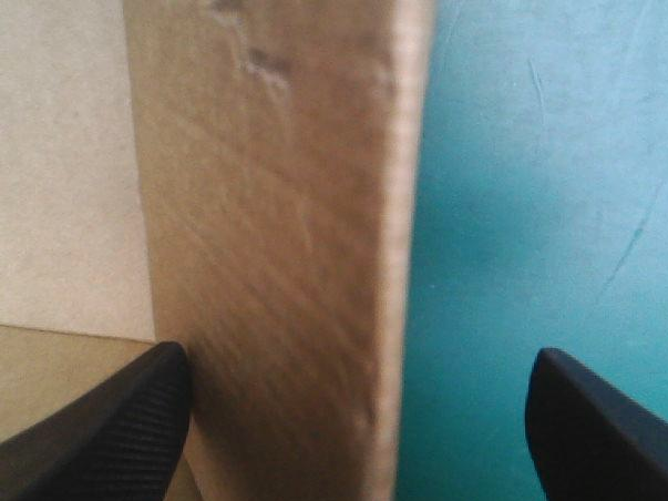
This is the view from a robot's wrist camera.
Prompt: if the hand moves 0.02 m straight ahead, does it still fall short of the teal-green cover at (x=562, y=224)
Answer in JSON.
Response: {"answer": true}

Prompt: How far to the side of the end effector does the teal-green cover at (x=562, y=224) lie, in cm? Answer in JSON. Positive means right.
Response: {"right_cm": 6.0}

